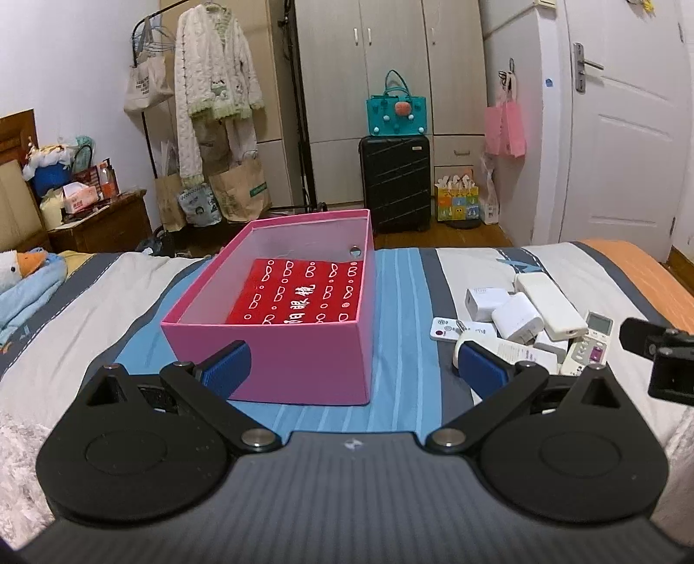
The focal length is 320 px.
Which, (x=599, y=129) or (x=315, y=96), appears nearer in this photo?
(x=599, y=129)

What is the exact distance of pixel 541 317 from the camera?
31.8 cm

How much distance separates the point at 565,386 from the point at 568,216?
5.056 ft

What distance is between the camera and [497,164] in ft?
5.52

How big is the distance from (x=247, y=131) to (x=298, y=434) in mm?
1884

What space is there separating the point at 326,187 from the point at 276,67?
0.78 meters

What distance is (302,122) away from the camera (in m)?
1.66

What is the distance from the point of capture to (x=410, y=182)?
1635mm

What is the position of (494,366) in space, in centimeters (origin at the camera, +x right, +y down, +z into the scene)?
(5.1, 3.4, 10.4)

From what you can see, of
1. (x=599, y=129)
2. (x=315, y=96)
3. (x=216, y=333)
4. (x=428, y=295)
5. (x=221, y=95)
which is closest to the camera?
(x=216, y=333)

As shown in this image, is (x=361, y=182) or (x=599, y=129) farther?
(x=361, y=182)

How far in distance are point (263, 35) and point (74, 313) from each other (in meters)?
1.71

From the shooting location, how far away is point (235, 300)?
0.45m

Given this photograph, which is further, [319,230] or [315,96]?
[315,96]

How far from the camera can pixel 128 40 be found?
1.18 metres

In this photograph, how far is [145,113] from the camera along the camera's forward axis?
4.842 feet

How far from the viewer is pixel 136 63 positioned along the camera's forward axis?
1279mm

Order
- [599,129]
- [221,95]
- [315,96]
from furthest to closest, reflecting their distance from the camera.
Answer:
[315,96], [221,95], [599,129]

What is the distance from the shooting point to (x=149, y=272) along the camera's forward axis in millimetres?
650

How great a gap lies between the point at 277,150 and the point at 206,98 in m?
0.64

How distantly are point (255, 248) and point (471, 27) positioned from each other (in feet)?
6.01

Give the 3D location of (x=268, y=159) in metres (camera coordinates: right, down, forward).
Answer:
(-0.491, -0.664, 1.827)

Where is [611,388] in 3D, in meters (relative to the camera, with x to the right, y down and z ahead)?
(0.075, 0.034, 0.067)
